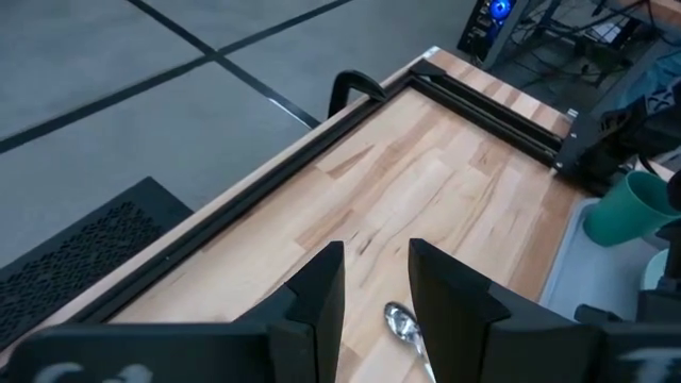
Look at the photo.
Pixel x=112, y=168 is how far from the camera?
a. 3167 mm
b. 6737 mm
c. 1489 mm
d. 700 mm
c.
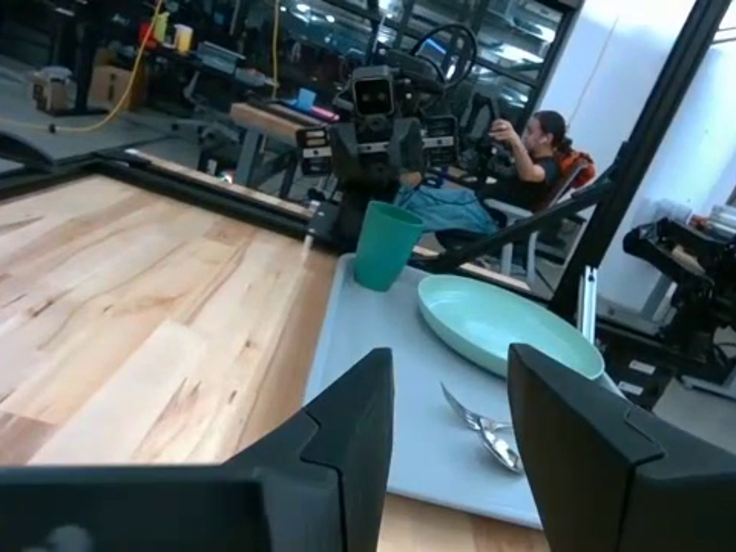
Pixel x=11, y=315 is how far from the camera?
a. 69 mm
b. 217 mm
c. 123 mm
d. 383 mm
d.
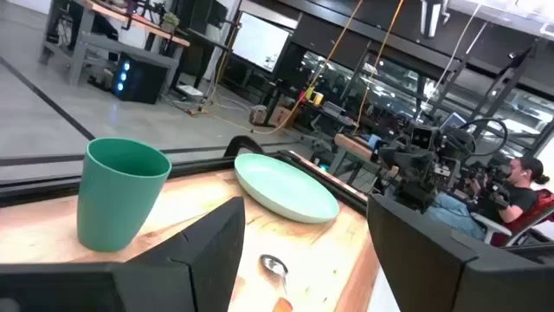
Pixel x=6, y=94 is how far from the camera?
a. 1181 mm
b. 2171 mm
b.
